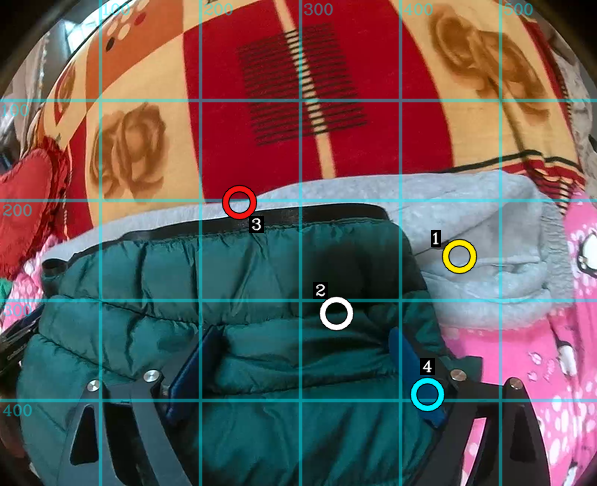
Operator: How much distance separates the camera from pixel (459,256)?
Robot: 157mm
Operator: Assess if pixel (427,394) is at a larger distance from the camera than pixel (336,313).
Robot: No
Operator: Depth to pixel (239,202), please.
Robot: 212mm
